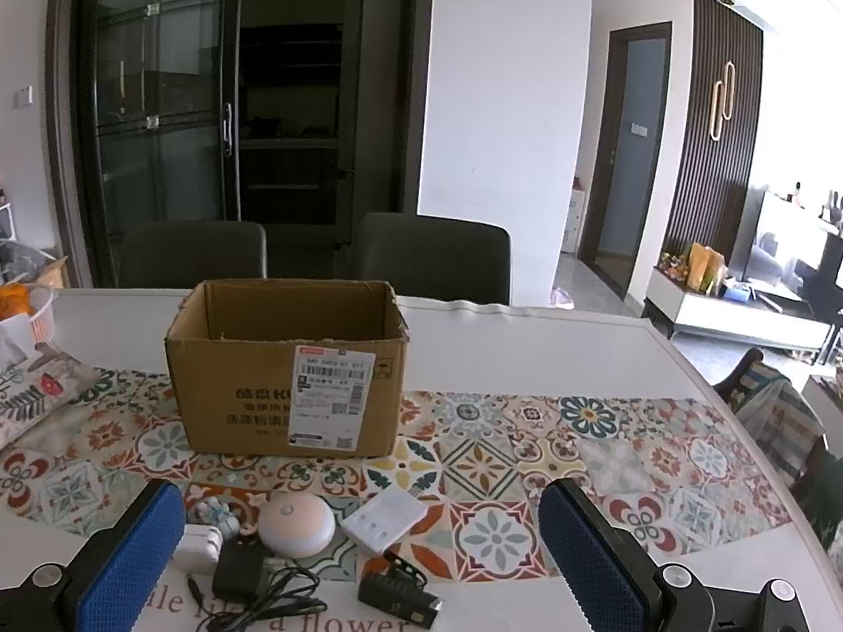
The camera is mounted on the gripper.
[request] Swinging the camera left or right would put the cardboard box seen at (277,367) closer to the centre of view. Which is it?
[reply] left
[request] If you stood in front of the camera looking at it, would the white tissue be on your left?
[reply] no
